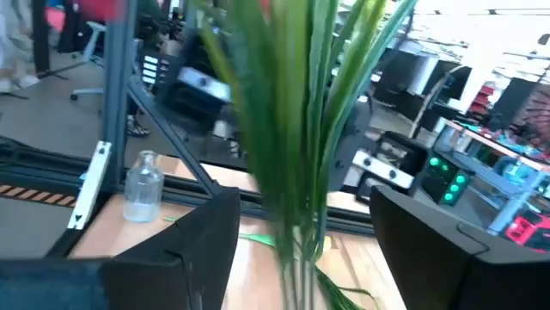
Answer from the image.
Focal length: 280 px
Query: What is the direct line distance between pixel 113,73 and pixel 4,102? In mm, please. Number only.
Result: 2655
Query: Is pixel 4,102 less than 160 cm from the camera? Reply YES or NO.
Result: NO
